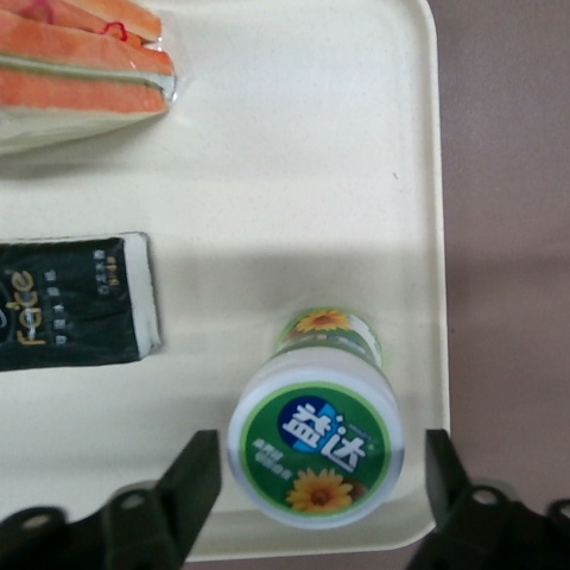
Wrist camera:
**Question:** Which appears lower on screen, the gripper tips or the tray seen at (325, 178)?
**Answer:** the gripper tips

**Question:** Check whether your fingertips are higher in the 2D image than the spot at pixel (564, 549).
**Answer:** yes

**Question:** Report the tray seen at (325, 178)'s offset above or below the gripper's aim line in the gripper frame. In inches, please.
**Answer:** 3.7 in up

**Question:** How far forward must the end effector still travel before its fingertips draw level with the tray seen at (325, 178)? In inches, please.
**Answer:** around 2.4 in

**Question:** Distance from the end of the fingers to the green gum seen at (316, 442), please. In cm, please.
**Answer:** around 2.0 cm

